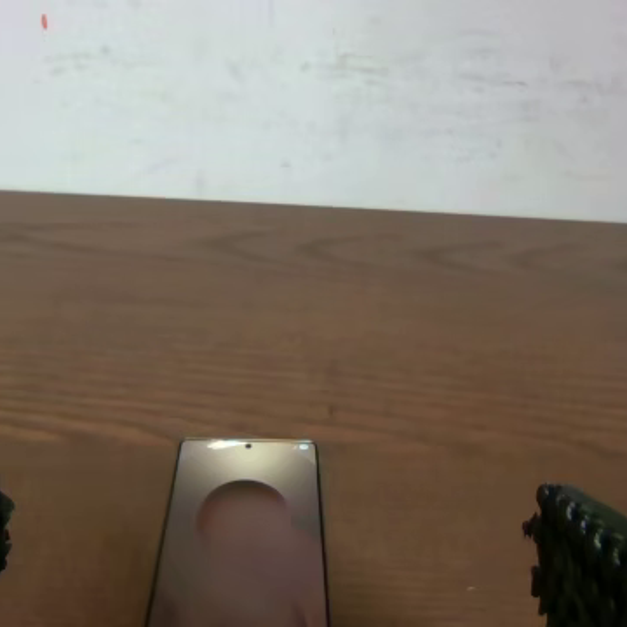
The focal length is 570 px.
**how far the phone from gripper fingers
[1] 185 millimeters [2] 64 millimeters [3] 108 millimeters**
1

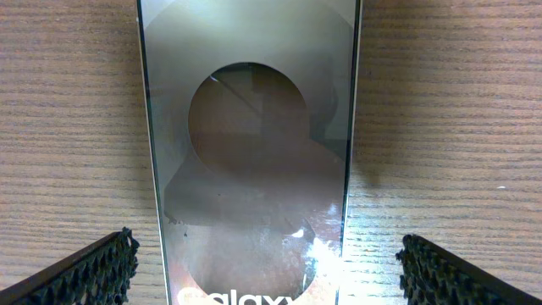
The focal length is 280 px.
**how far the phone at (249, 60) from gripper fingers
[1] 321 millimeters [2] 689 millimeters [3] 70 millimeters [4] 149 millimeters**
3

